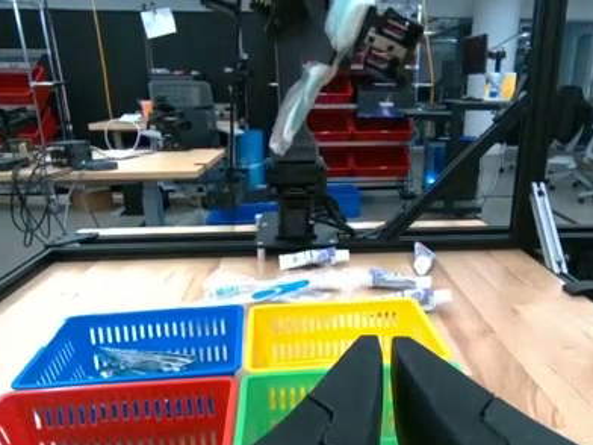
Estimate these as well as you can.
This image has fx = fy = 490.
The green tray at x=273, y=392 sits 332 mm from the camera.
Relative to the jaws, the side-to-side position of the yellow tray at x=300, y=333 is 50 mm to the left.
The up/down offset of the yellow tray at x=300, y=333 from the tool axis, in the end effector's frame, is 143 mm down.
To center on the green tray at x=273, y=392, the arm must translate left.
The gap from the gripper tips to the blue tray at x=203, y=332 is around 344 mm.
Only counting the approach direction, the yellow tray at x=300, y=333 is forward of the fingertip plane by 302 mm.
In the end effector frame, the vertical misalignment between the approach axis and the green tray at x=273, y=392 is 131 mm down.
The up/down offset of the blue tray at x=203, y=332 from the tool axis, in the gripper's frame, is 134 mm down.
